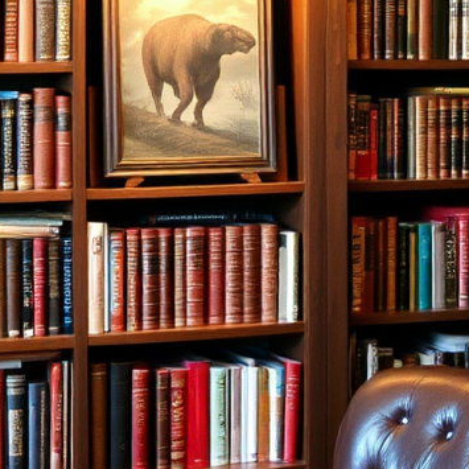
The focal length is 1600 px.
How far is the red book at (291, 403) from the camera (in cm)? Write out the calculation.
Endpoints: (292, 359), (292, 461)
True size ≈ 25.7 cm
Size in pixels = 461 − 359 = 102 px
Distance from the camera = focal length × true size ÷ size in pixels = 1600 × 25.7 ÷ 102 = 403.1 cm
